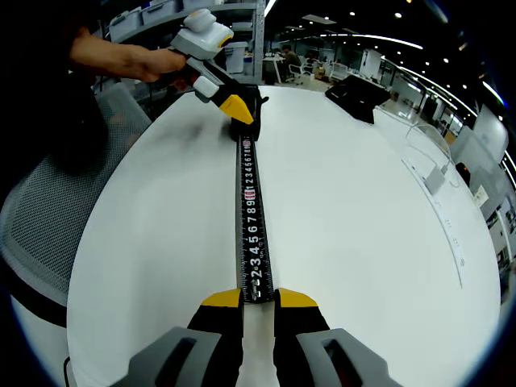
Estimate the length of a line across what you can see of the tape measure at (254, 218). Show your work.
Physical size ≈ 2.5 cm
Endpoints: (236, 220), (264, 217)
Size in the image = √((264 − 236)² + (220 − 217)²) = 28 px
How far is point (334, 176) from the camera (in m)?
0.22
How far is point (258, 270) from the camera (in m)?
0.12
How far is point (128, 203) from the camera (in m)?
0.17
